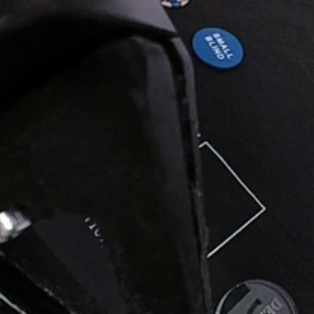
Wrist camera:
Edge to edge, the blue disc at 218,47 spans 49 mm.
